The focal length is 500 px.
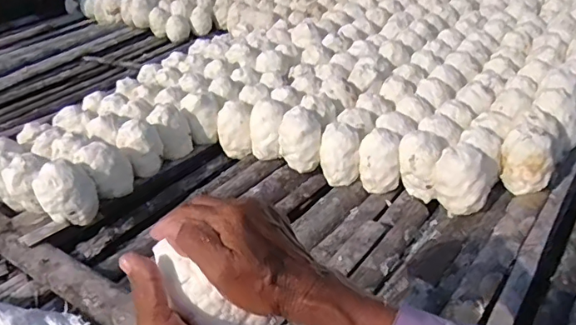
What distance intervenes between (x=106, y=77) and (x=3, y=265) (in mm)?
695

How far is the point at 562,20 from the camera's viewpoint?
45.68 inches

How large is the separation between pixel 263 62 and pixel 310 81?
145mm

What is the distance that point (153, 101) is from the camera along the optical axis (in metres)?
1.043

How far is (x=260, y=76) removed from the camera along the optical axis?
1096mm

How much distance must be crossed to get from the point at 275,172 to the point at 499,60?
0.536m

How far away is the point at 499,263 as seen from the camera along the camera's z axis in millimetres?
695

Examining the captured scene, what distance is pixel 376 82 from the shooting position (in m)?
1.039

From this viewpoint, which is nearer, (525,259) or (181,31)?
(525,259)

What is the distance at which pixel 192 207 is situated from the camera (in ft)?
1.251

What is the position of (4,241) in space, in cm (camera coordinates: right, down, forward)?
(-46.0, 12.8, 80.5)

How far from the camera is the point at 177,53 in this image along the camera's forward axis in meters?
1.225

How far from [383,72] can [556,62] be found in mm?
353

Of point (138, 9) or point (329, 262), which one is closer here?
point (329, 262)

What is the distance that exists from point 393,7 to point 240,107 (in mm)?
634

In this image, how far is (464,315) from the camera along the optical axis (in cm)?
62.3

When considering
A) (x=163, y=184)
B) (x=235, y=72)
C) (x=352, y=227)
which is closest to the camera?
(x=352, y=227)

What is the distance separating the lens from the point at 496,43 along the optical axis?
1167 mm

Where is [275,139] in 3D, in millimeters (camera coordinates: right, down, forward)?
(-23, -43, 935)

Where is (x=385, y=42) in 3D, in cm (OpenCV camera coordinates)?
(23.0, -28.1, 116.6)

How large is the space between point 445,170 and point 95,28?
1.276 meters

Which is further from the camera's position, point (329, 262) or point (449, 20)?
point (449, 20)

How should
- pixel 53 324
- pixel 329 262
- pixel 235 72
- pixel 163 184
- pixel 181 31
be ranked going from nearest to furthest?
pixel 53 324, pixel 329 262, pixel 163 184, pixel 235 72, pixel 181 31
